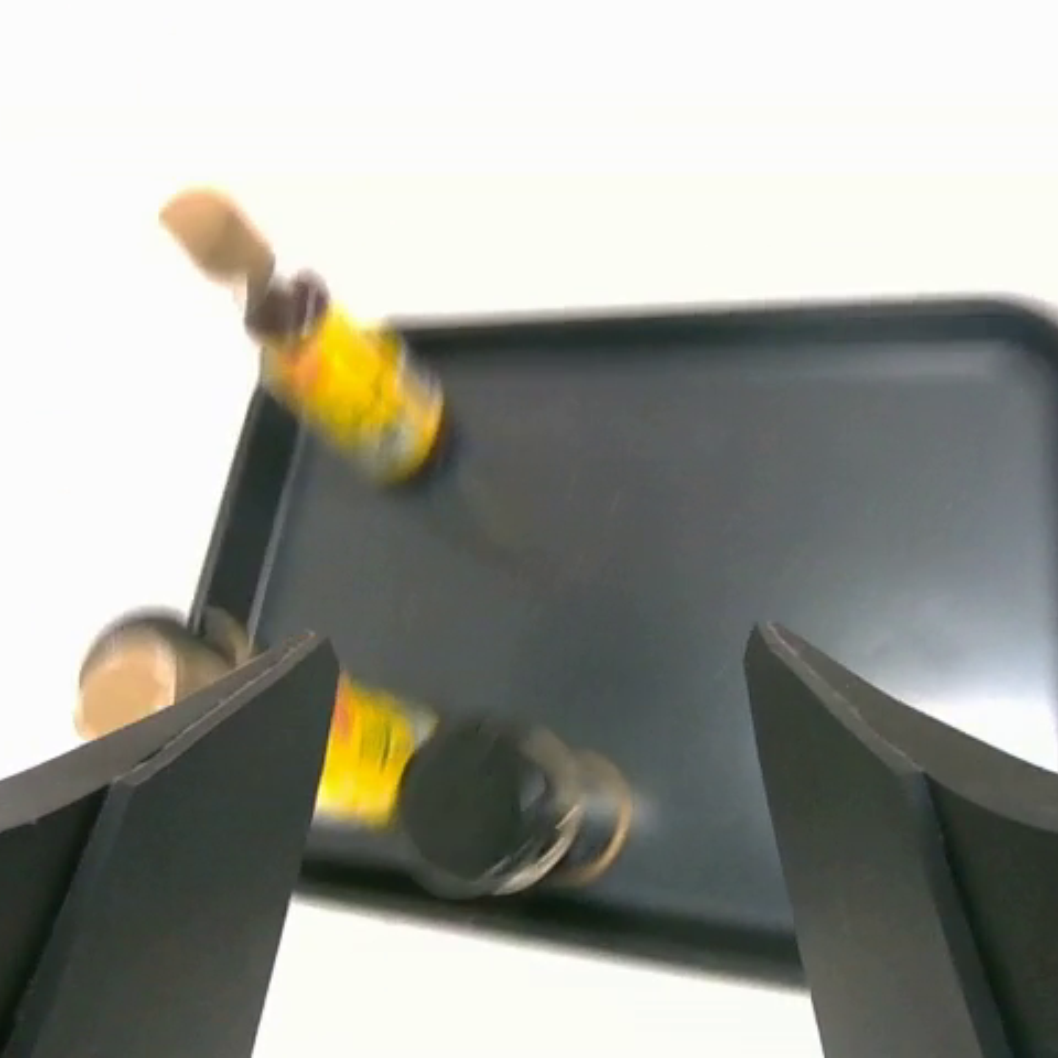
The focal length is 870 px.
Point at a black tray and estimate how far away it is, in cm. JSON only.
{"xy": [869, 479], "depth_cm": 32.8}
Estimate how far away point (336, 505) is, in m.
0.39
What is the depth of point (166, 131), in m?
0.52
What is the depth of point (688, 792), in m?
0.30
